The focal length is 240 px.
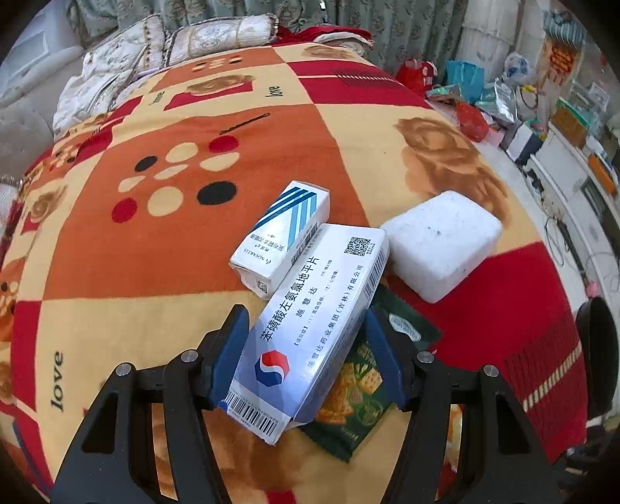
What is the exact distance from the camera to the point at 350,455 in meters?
0.088

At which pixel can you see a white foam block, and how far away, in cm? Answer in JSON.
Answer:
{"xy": [438, 244], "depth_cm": 12.8}

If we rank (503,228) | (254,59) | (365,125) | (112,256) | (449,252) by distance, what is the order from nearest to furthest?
(449,252)
(112,256)
(503,228)
(365,125)
(254,59)

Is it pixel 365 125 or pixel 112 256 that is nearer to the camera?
pixel 112 256

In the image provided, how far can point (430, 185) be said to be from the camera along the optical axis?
199 mm

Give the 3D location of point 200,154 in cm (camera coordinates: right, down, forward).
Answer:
(-11.0, -10.3, 21.7)

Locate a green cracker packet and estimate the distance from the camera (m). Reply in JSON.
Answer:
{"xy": [356, 395], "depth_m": 0.105}

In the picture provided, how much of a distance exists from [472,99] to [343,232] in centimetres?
208.1

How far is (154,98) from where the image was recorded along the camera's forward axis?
34.5cm

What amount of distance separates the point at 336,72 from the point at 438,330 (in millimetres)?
470

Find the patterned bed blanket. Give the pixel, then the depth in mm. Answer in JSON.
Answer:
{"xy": [116, 239], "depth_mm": 163}

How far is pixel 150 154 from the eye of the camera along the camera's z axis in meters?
0.227

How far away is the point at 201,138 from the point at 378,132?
0.673ft

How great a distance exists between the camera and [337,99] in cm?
28.9

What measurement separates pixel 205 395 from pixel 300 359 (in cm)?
4.9

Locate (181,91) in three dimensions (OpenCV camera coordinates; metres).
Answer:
(-0.246, -0.320, 0.343)

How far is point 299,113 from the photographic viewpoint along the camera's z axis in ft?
0.856

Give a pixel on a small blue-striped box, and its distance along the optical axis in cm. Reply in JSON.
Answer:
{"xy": [282, 239], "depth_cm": 13.0}

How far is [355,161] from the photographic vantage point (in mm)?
210

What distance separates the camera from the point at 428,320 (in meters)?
0.128

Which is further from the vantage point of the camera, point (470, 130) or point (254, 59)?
point (470, 130)
